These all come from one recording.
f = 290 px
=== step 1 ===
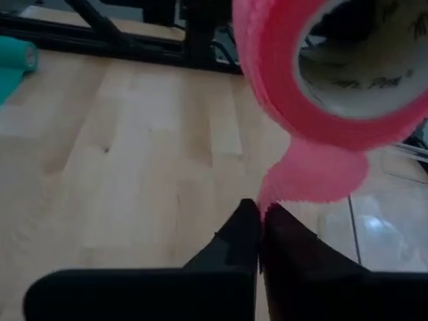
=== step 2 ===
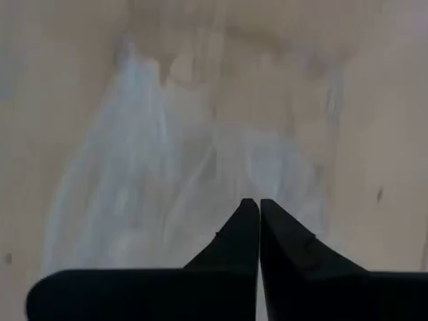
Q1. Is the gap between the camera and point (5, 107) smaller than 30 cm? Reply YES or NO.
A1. YES

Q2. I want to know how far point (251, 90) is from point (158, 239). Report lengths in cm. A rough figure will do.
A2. 11 cm

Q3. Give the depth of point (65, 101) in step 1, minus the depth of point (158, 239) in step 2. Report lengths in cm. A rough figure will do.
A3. 24 cm

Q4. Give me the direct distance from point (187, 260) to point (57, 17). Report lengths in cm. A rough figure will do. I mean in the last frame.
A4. 17 cm

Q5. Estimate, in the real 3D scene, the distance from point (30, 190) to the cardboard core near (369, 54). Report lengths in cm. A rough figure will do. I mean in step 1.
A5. 33 cm

